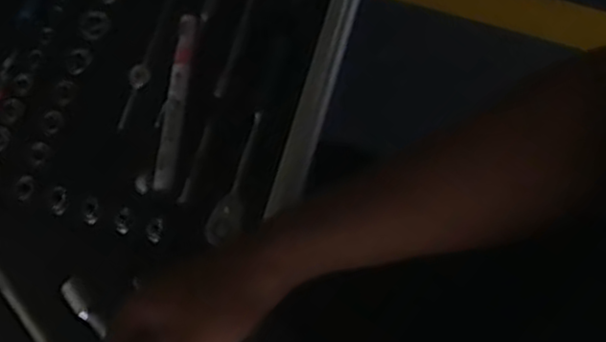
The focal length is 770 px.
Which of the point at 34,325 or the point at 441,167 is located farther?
the point at 34,325

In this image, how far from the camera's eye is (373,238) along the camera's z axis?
479 millimetres

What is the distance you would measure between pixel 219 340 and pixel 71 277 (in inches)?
6.13

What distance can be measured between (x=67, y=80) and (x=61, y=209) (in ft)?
0.33

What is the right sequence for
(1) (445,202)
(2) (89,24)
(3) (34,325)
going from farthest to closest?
(2) (89,24), (3) (34,325), (1) (445,202)

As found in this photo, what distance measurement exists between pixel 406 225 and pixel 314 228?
0.06 m

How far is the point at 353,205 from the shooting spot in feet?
1.59

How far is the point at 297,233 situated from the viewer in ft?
1.59

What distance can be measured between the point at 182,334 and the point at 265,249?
0.07 meters

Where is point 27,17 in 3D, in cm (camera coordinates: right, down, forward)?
(-22.2, -12.3, 61.3)

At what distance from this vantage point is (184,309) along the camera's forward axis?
0.46 metres

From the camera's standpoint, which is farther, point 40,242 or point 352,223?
point 40,242

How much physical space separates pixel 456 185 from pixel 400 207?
0.121 ft

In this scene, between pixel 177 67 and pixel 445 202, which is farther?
pixel 177 67

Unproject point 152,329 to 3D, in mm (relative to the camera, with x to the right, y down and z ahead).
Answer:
(-89, 94, 455)

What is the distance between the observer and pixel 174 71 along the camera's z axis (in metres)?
0.59

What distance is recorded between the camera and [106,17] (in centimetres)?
60.4

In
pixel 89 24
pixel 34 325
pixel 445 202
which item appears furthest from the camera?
pixel 89 24

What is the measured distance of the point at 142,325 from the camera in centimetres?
45.7

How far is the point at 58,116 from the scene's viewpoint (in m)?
0.58

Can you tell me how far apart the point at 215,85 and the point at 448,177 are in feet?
0.71

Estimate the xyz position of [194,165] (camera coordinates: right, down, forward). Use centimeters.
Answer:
(-8.4, -0.4, 59.0)

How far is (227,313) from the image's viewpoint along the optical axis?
1.511ft
